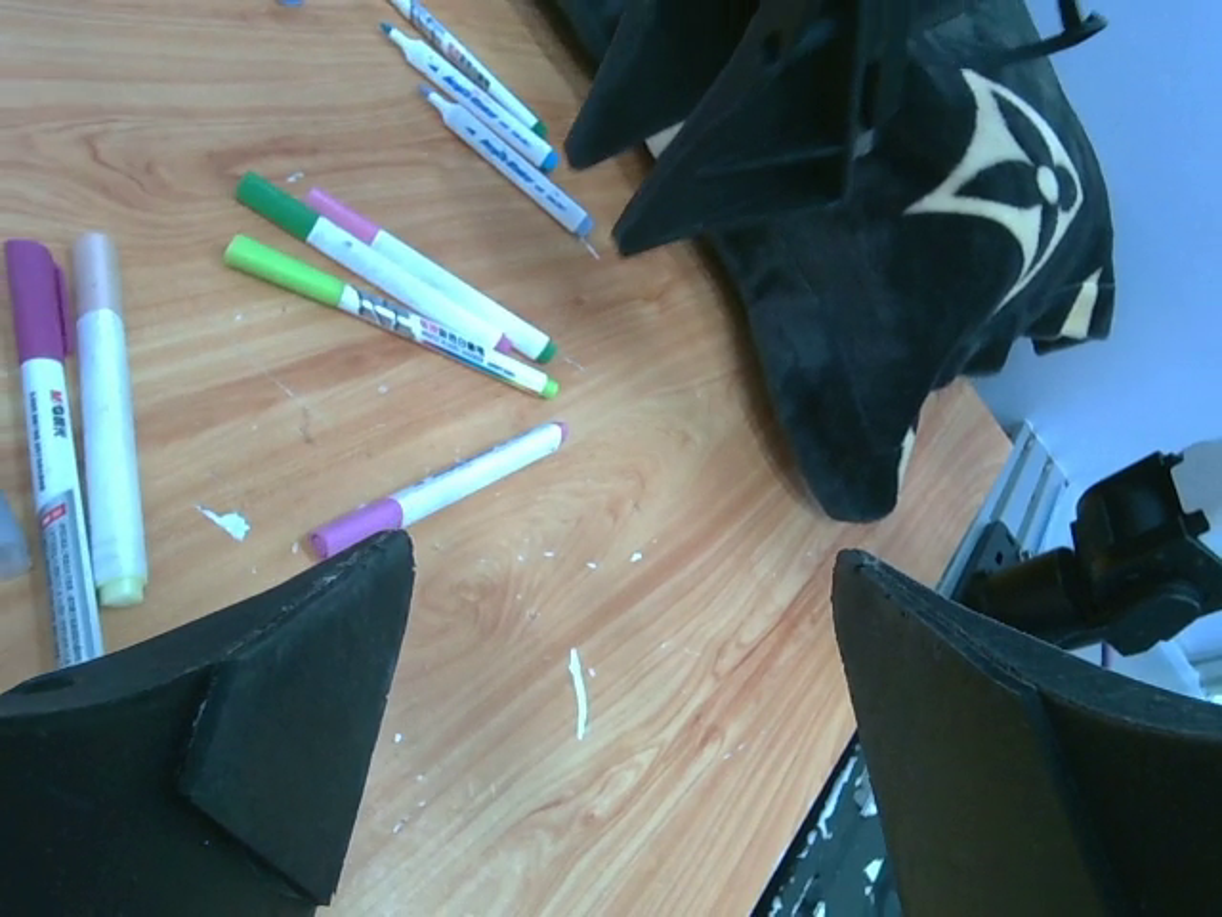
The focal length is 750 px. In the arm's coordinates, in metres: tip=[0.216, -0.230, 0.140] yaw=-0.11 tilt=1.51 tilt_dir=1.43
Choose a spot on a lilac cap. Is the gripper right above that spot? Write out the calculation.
Lilac cap: at (35, 277)
Spot straight below the gripper: (382, 717)
Offset right in the image ≈ -0.138 m
Offset up in the image ≈ 0.098 m
Image right, in the arm's axes = (cos(yaw), sin(yaw)) = (cos(-0.11), sin(-0.11)) = (0.994, -0.110)
Image up, in the arm's axes = (-sin(yaw), cos(yaw)) = (0.110, 0.994)
Move = offset right × image right + offset up × image up = -0.138 × (0.994, -0.110) + 0.098 × (0.110, 0.994) = (-0.126, 0.113) m
Goal = tip + move = (0.216, -0.230) + (-0.126, 0.113) = (0.090, -0.117) m
Length of the move = √((-0.126)² + 0.113²) = 0.169 m
Lined up (within 0.02 m)? 0.169 ≥ 0.02, so no
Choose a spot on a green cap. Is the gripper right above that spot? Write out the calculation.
Green cap: at (249, 253)
Spot straight below the gripper: (382, 717)
Offset right in the image ≈ -0.091 m
Offset up in the image ≈ 0.146 m
Image right, in the arm's axes = (cos(yaw), sin(yaw)) = (cos(-0.11), sin(-0.11)) = (0.994, -0.110)
Image up, in the arm's axes = (-sin(yaw), cos(yaw)) = (0.110, 0.994)
Move = offset right × image right + offset up × image up = -0.091 × (0.994, -0.110) + 0.146 × (0.110, 0.994) = (-0.074, 0.155) m
Goal = tip + move = (0.216, -0.230) + (-0.074, 0.155) = (0.142, -0.075) m
Length of the move = √((-0.074)² + 0.155²) = 0.172 m
Lined up (within 0.02 m)? 0.172 ≥ 0.02, so no
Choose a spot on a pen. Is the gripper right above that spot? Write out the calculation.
Pen: at (524, 335)
Spot straight below the gripper: (382, 717)
Offset right in the image ≈ 0.023 m
Offset up in the image ≈ 0.175 m
Image right, in the arm's axes = (cos(yaw), sin(yaw)) = (cos(-0.11), sin(-0.11)) = (0.994, -0.110)
Image up, in the arm's axes = (-sin(yaw), cos(yaw)) = (0.110, 0.994)
Move = offset right × image right + offset up × image up = 0.023 × (0.994, -0.110) + 0.175 × (0.110, 0.994) = (0.042, 0.171) m
Goal = tip + move = (0.216, -0.230) + (0.042, 0.171) = (0.258, -0.059) m
Length of the move = √(0.042² + 0.171²) = 0.176 m
Lined up (within 0.02 m)? 0.176 ≥ 0.02, so no
